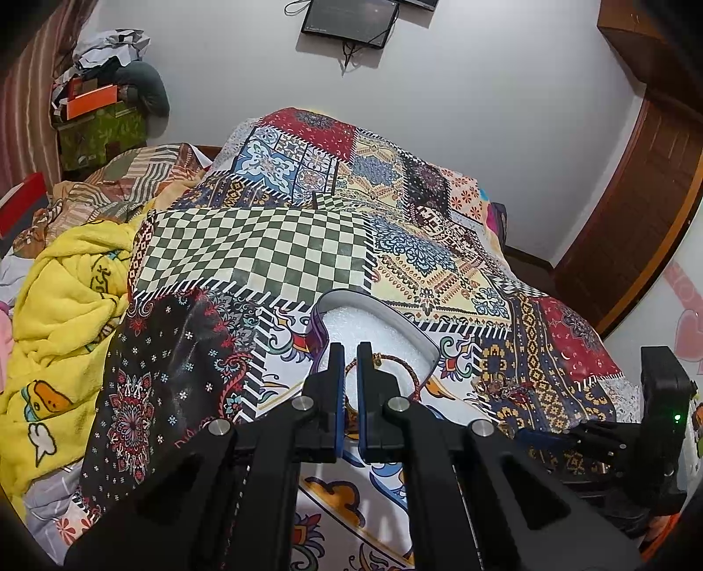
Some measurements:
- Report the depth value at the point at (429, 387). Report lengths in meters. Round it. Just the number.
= 0.21
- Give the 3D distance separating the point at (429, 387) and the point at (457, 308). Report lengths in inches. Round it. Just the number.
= 4
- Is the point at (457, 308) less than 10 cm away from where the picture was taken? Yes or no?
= No.
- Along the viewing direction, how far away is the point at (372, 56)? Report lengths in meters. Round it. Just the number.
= 0.97
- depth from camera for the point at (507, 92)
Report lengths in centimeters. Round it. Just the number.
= 103
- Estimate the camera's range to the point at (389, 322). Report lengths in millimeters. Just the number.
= 212
